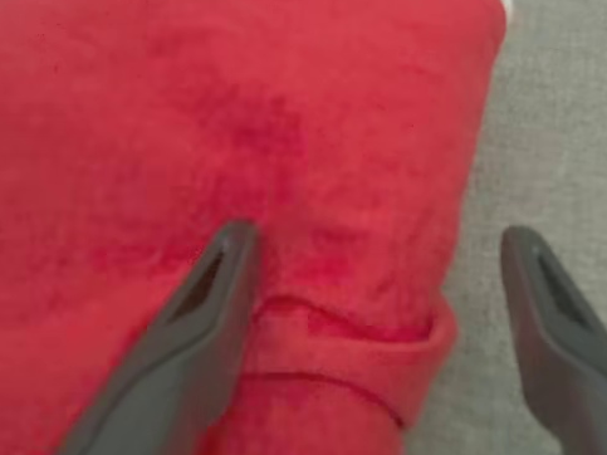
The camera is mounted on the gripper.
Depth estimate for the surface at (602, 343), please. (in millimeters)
77
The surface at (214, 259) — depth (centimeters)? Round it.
10
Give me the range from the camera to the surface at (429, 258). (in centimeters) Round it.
10
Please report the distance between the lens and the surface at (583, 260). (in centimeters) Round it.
13
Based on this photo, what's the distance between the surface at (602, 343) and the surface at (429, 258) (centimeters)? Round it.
3
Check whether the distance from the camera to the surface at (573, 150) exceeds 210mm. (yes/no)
no
